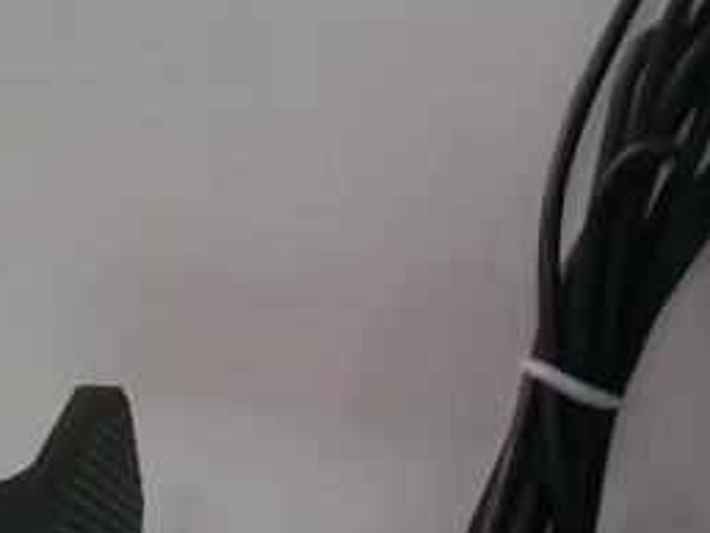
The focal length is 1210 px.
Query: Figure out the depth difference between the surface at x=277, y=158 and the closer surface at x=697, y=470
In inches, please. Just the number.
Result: 1.0
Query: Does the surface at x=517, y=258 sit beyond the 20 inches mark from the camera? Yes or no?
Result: no
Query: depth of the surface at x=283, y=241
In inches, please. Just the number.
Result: 7.7
